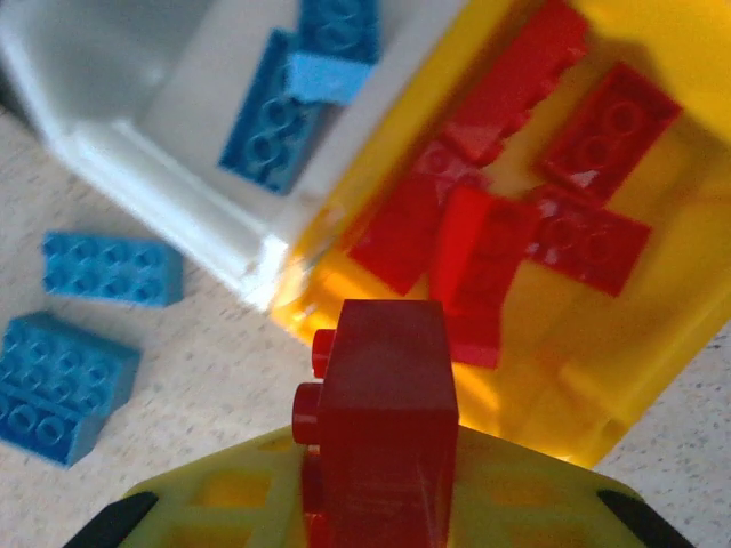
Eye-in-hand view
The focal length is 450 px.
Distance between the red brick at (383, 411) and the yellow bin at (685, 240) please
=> 160 millimeters
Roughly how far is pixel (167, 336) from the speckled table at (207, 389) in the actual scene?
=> 36 millimeters
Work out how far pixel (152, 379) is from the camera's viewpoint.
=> 242 millimeters
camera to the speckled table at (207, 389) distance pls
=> 239 millimeters
